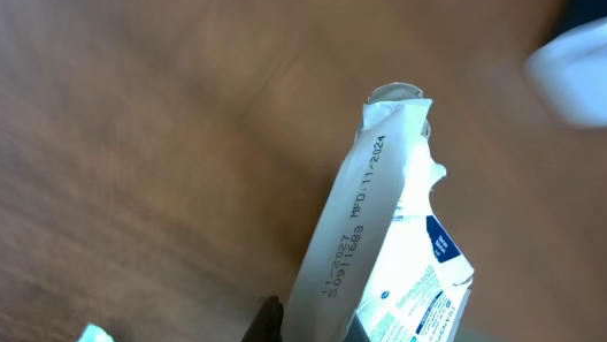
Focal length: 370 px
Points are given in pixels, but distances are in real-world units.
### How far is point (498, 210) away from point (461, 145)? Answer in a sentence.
Taking depth into account, point (498, 210) and point (461, 145) are 2.2 inches apart.

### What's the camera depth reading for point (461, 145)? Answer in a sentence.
From the viewpoint of this photo, point (461, 145) is 8.6 inches away.

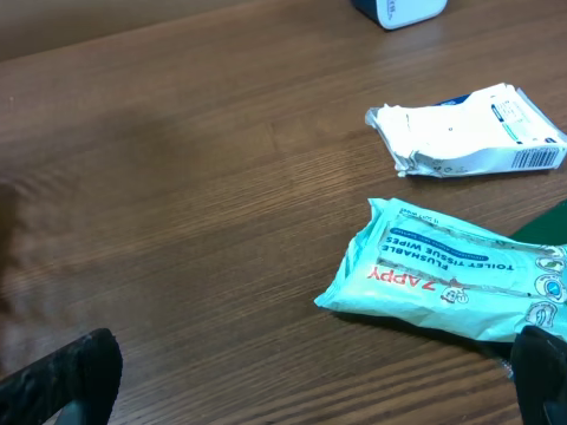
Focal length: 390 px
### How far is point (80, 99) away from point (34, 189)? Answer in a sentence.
Taking depth into account, point (80, 99) and point (34, 189) are 5.2 inches apart.

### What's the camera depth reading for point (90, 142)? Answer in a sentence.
From the viewpoint of this photo, point (90, 142) is 14.2 inches away.

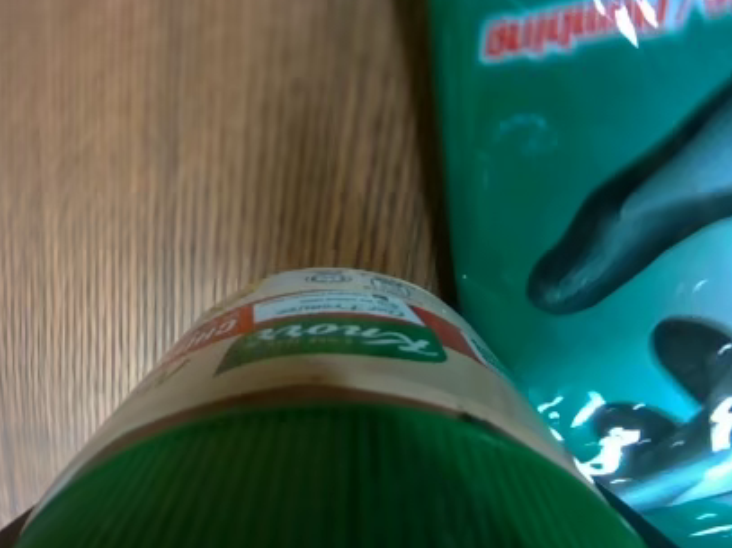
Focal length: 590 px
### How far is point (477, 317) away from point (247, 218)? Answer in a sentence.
Taking depth into account, point (477, 317) and point (247, 218) are 2.3 inches apart.

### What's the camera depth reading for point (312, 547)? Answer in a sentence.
From the viewpoint of this photo, point (312, 547) is 1.8 inches away.

